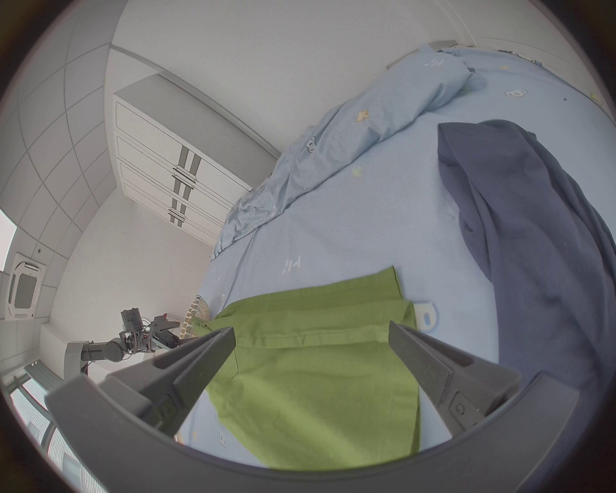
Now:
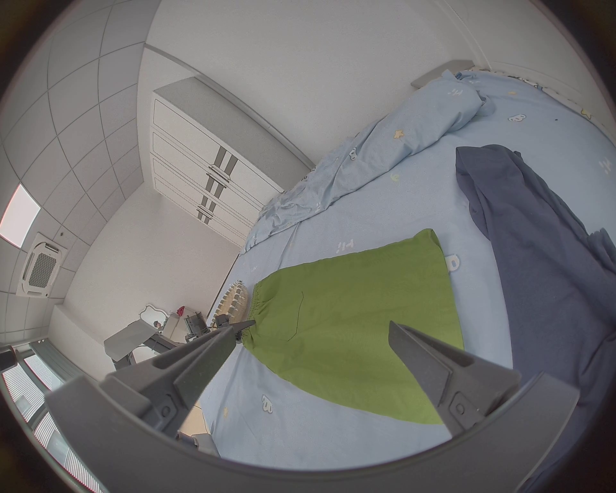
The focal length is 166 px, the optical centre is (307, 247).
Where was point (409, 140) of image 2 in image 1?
[376, 123]
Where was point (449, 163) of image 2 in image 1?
[429, 149]
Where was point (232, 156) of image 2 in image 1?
[195, 155]
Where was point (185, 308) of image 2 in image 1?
[167, 315]
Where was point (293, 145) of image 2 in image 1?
[262, 139]
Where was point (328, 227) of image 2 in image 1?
[280, 236]
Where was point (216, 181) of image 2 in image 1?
[182, 183]
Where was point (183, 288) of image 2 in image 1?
[163, 295]
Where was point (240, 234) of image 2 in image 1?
[213, 235]
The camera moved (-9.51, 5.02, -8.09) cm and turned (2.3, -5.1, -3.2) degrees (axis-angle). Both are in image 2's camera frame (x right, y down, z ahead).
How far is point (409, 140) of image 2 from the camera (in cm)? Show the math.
Match in image 1: (376, 123)
Lens distortion: too large to triangulate
Depth ≈ 36.0 cm
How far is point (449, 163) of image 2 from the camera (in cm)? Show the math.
Match in image 1: (429, 149)
Lens distortion: too large to triangulate
Depth ≈ 26.5 cm
